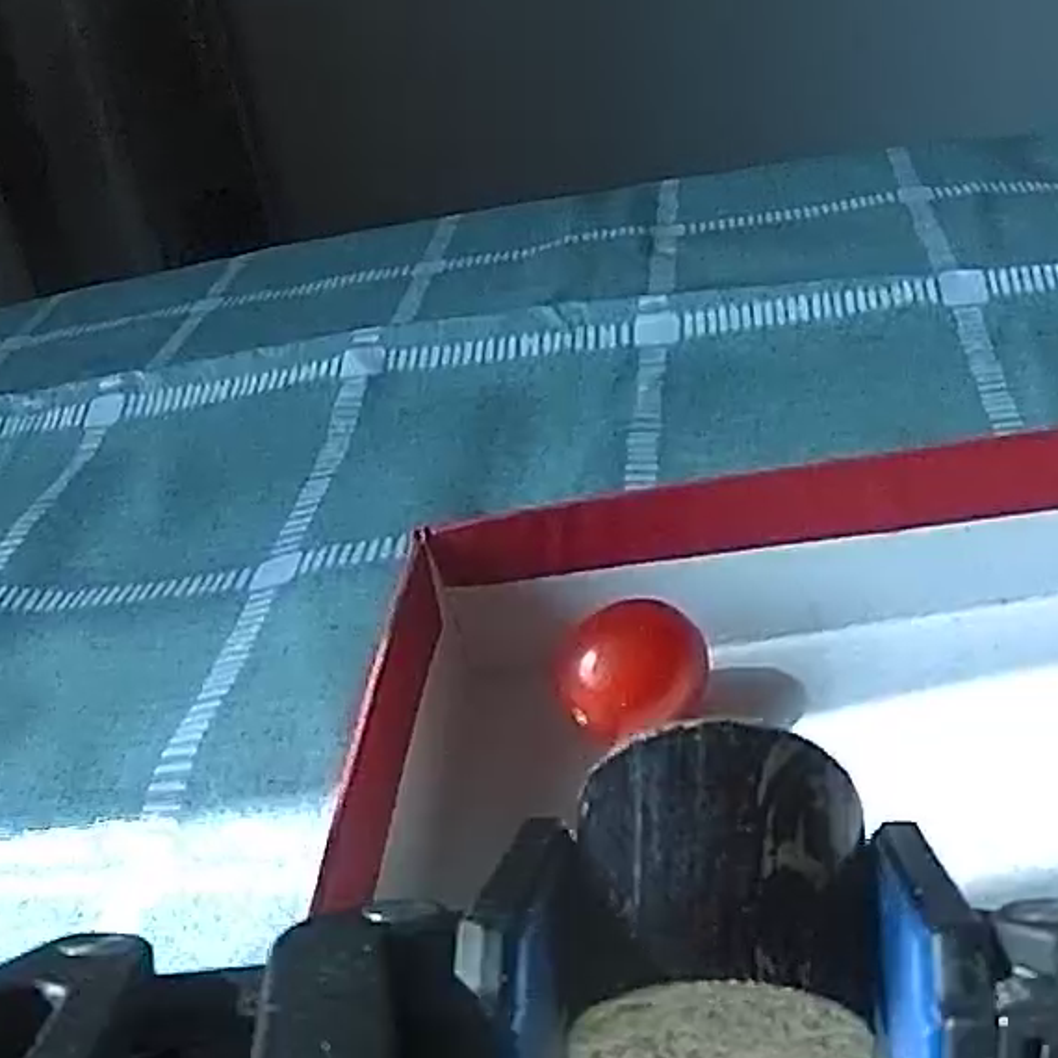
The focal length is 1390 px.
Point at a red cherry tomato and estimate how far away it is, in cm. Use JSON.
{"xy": [633, 665], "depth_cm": 23.8}
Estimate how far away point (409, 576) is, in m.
0.248
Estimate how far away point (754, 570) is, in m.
0.264
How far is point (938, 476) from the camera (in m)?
0.261
